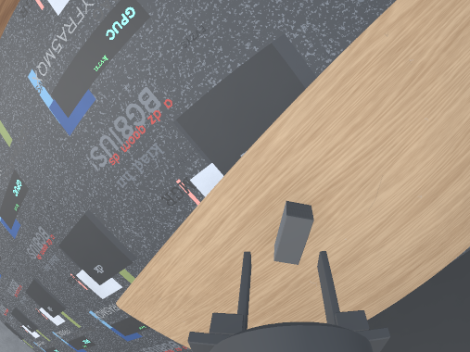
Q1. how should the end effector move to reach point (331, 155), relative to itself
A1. right: 3.8 centimetres / up: 3.8 centimetres / forward: 7.2 centimetres

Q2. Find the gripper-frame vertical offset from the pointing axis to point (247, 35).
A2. up: 12.5 centimetres

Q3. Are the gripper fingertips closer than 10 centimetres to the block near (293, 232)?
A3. yes

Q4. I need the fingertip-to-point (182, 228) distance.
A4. 12.2 centimetres

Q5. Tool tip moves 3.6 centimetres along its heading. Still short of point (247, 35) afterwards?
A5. yes

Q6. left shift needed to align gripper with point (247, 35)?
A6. yes

